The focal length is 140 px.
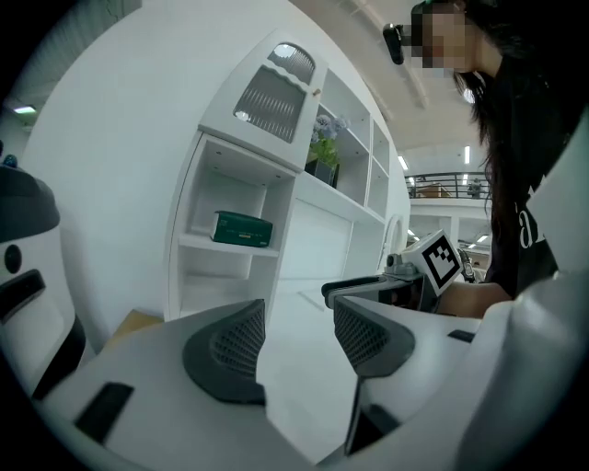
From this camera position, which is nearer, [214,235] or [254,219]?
[214,235]

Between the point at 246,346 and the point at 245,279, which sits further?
the point at 245,279

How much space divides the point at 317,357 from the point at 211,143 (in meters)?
0.632

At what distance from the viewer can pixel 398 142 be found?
140.13 inches

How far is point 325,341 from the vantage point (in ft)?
1.266

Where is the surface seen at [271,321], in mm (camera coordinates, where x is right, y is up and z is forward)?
(-85, -314, 443)

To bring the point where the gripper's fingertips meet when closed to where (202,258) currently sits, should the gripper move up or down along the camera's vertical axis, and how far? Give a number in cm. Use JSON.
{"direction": "down", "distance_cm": 4.4}

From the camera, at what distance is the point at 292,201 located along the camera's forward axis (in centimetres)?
40.5

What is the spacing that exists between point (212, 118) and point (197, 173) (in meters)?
0.139

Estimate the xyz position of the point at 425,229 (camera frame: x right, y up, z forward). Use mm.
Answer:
(4656, 143, 3927)

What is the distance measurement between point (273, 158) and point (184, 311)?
53.4 centimetres

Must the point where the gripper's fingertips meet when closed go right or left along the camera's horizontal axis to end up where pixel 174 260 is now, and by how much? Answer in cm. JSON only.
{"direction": "left", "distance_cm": 28.2}

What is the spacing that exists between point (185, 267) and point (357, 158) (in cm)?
96.0

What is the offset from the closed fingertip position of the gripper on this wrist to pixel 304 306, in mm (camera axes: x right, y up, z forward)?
(30, -289, 493)

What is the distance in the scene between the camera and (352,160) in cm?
71.4

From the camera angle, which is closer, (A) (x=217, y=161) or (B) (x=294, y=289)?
(A) (x=217, y=161)

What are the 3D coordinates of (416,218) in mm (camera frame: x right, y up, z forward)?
(3651, 456, 3432)

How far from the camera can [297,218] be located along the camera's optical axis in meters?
0.723

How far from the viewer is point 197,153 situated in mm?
251

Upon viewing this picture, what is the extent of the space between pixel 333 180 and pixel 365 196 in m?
0.180

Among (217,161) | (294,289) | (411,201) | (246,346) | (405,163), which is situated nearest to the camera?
(246,346)

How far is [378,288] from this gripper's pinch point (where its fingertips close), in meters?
0.093

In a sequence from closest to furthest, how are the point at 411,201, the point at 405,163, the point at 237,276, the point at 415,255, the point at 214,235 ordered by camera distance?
the point at 415,255, the point at 214,235, the point at 237,276, the point at 411,201, the point at 405,163

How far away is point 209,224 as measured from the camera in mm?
495

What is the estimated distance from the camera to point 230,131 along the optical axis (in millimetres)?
269

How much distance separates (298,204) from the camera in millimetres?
719

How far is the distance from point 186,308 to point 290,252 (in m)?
0.513
